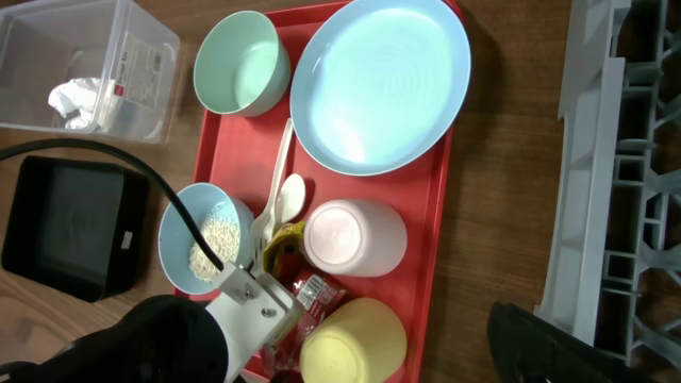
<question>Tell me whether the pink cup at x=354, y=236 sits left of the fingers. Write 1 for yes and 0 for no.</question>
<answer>0</answer>
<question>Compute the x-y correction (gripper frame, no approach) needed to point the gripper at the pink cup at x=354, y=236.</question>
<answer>right by 0.012 metres, down by 0.065 metres</answer>
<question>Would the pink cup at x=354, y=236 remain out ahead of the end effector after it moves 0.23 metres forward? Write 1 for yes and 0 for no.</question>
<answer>0</answer>
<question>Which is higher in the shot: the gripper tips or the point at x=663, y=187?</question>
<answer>the point at x=663, y=187</answer>
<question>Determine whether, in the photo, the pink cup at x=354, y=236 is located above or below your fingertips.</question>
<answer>above</answer>
